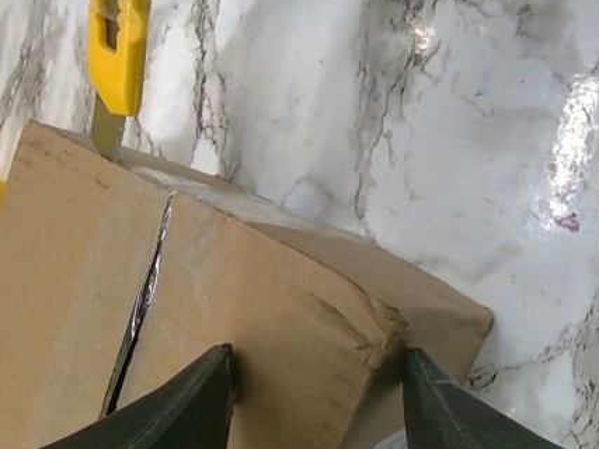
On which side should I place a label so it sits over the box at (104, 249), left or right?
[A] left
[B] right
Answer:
[A] left
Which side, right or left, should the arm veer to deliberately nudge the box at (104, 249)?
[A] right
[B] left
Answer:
[B] left
